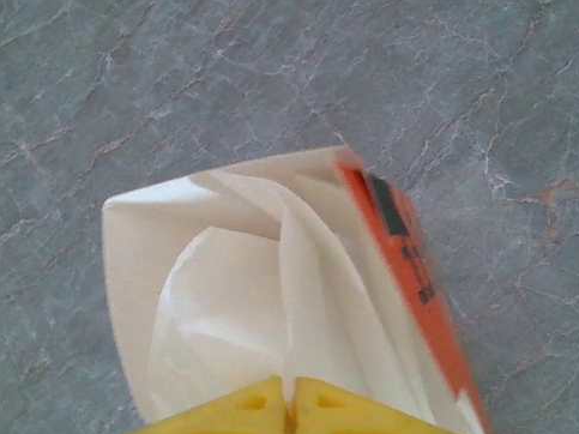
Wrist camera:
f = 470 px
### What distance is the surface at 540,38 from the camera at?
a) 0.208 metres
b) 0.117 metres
a

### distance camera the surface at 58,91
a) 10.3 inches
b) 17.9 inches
a

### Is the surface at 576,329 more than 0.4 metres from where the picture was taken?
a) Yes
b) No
b

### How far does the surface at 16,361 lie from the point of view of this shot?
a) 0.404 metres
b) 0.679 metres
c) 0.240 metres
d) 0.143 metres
c

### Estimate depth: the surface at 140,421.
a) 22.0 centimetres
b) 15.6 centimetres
a

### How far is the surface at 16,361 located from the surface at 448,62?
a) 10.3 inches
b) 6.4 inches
a

